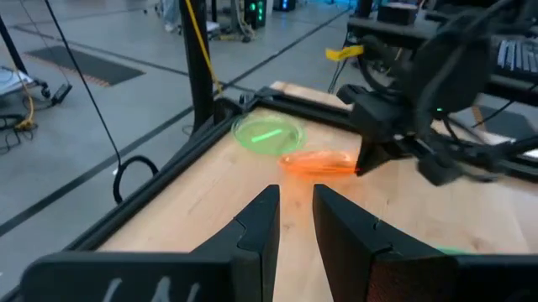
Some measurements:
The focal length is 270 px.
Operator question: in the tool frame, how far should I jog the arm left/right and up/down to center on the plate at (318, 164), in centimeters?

7.6 cm to the right, 13.6 cm down

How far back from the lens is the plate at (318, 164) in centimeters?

Roughly 50.9 cm

